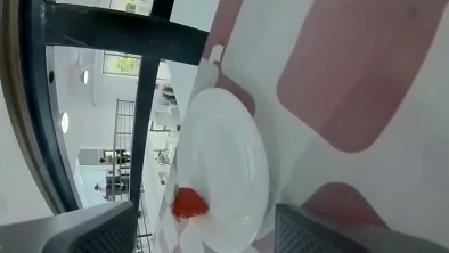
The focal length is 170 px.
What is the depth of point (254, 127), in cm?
13.0
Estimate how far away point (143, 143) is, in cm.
38.7
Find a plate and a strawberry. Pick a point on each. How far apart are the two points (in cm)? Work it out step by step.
Plate: pixel (229, 156), depth ≈ 15.7 cm
Strawberry: pixel (190, 203), depth ≈ 15.1 cm
Difference across the image ≈ 5.6 cm
Depth difference = 15.7 - 15.1 = 0.6 cm
Distance = √(difference across the image² + depth difference²) = √(5.6² + 0.6²) = 5.6 cm
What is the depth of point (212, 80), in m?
0.192
